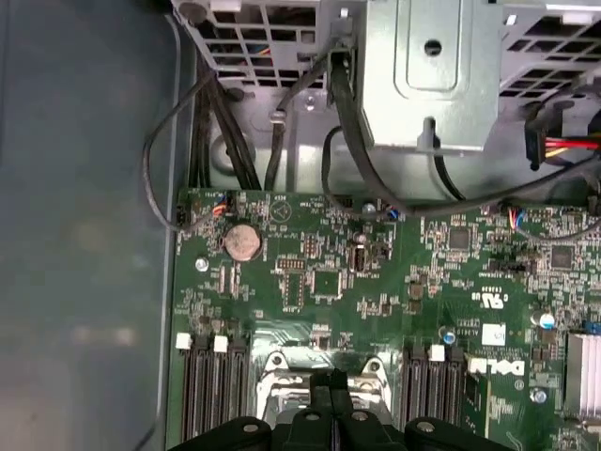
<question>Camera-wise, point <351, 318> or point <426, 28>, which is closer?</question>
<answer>point <426, 28></answer>
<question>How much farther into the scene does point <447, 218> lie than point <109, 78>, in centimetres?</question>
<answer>7 cm</answer>
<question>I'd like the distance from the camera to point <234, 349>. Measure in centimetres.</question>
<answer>20 cm</answer>
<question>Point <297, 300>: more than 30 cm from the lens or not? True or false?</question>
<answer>false</answer>
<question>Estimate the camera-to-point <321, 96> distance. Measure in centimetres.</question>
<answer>22 cm</answer>
